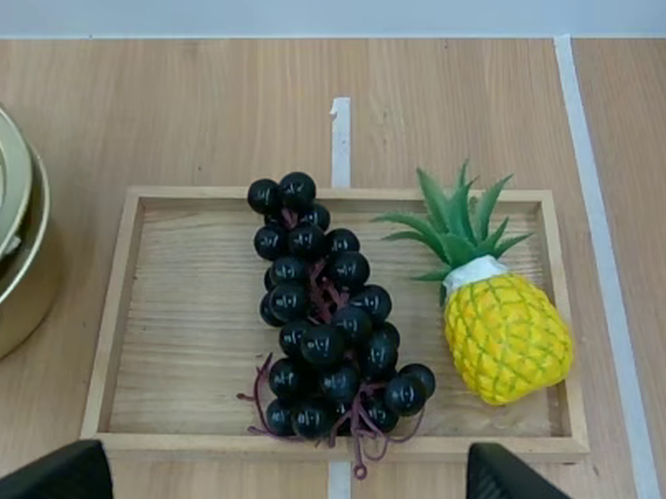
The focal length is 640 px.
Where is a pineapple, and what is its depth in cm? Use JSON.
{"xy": [509, 339], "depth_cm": 30.9}
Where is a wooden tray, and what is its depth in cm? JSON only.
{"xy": [185, 339], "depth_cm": 36.9}
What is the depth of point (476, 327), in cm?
31.8
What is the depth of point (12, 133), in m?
0.35
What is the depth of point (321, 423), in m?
0.31
